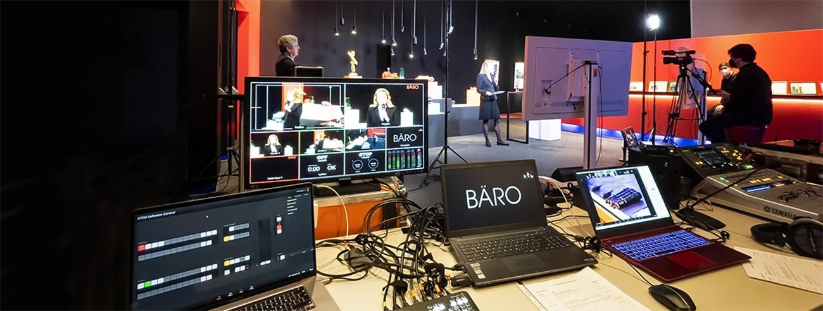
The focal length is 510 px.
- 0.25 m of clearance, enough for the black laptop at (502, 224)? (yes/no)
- no
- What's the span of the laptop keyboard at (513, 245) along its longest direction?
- Based on the photo, the length of the laptop keyboard at (513, 245) is estimated at 0.30 m.
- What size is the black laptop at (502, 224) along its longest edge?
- In real life, the black laptop at (502, 224) is about 0.47 m long.
